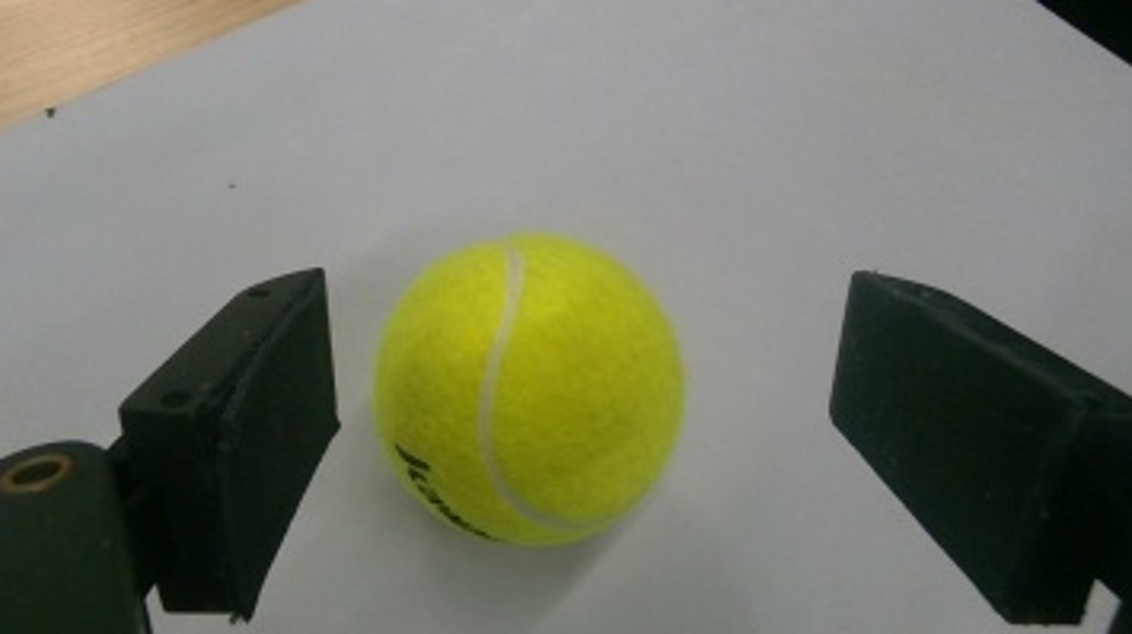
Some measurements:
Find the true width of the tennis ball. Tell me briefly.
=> Close to 6 cm.
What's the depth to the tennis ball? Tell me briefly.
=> Estimated at 12 cm.
